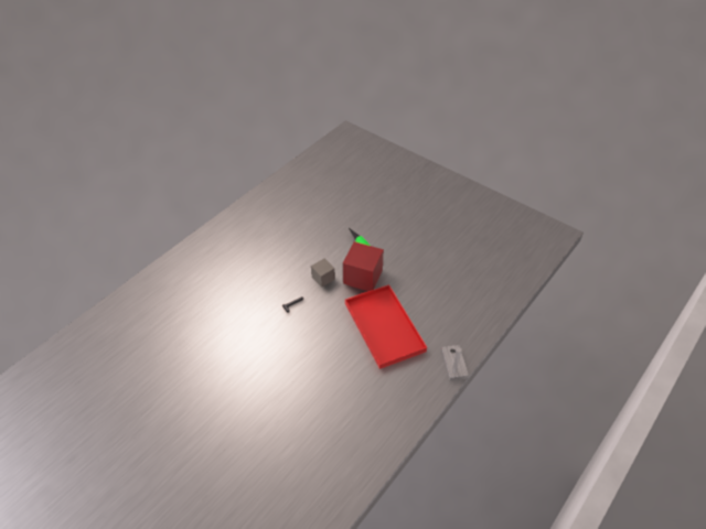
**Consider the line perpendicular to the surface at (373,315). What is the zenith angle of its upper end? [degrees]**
0

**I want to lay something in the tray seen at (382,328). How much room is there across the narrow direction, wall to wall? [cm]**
9

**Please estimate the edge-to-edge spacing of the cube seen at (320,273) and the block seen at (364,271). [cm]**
2

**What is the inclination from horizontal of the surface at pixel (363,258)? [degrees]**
0

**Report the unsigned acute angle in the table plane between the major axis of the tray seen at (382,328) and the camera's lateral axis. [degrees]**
67

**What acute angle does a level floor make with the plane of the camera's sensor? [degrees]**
42

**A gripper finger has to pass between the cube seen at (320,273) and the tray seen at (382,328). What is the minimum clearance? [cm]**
6

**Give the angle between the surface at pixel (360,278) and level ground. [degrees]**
90

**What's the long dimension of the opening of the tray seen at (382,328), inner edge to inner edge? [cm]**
15

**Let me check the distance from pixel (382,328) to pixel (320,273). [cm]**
16

